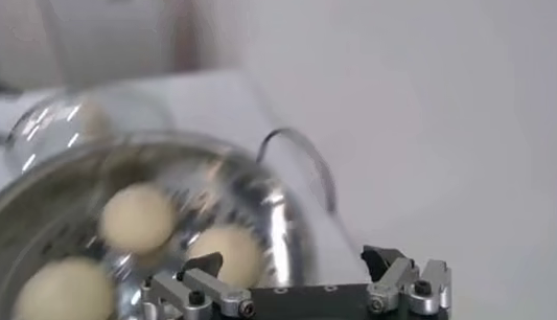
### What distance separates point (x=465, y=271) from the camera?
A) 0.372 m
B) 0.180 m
A) 0.372 m

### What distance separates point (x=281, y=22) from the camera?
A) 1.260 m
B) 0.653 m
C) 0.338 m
B) 0.653 m

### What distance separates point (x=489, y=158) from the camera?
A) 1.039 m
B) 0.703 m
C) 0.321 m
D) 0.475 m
C) 0.321 m

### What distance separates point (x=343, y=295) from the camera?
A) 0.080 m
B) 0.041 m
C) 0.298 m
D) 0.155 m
D) 0.155 m

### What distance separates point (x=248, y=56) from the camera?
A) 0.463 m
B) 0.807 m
B) 0.807 m

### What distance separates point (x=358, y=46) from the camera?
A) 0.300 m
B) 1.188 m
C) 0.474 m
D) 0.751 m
C) 0.474 m

